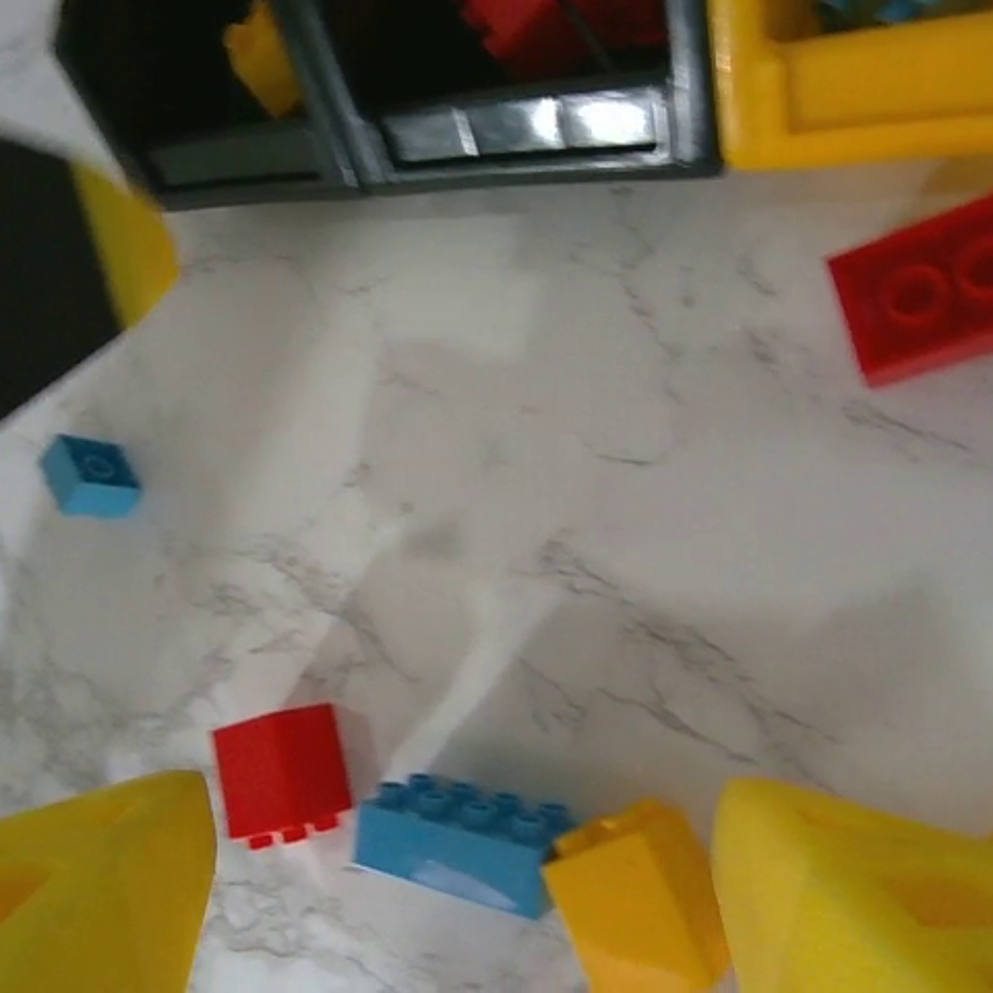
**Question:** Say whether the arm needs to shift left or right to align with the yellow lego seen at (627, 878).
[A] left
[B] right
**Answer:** B

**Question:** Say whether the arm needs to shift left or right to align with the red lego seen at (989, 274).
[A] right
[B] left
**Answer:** A

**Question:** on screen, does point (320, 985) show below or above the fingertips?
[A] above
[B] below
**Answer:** B

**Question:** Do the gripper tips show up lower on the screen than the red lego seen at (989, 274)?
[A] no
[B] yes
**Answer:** B

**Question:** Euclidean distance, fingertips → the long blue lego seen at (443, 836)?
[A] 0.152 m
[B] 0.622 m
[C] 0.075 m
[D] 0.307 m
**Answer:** A

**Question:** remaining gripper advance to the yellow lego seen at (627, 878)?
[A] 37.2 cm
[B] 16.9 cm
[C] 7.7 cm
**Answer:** C

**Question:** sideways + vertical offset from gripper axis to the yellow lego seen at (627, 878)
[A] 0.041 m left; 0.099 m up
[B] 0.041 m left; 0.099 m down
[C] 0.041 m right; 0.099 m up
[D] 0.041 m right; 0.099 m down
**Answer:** D

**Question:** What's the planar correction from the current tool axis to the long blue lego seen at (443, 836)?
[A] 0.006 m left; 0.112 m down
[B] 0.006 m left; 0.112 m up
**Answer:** A

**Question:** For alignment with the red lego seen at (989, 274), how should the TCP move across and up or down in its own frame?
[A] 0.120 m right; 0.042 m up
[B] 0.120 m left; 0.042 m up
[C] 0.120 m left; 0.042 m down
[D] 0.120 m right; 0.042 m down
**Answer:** A

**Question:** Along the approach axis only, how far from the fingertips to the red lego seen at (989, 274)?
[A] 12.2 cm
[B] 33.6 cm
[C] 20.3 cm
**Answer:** A

